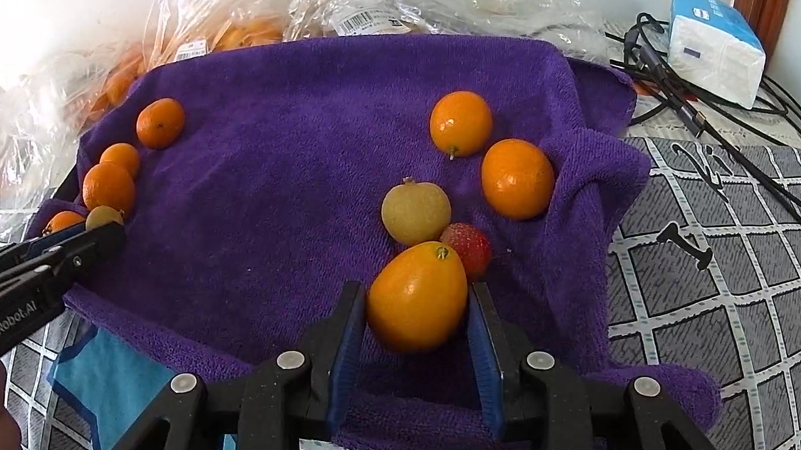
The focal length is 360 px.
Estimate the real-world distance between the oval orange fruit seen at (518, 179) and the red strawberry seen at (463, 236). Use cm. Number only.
3.3
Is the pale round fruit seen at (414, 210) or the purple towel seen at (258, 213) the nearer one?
pale round fruit
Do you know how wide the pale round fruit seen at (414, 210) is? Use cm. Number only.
2.6
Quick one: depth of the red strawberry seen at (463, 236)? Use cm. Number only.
12.8
